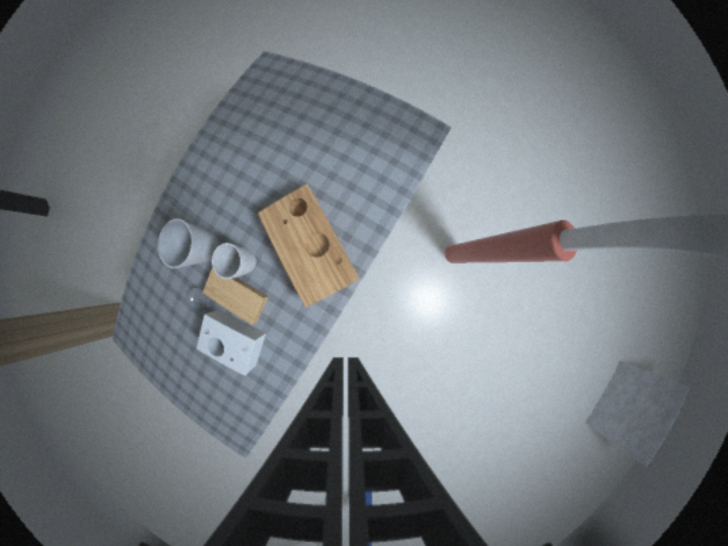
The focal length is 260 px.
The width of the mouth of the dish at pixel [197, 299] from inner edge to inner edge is 5.1 cm.
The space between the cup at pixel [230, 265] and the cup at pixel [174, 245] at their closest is 3.0 cm.
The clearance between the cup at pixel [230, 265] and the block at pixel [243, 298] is 1.1 cm.
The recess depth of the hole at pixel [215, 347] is 4.3 cm.
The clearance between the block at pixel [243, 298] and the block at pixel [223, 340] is 1.3 cm.
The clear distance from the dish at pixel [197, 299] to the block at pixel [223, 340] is 2.5 cm.
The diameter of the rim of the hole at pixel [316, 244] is 4.0 cm.
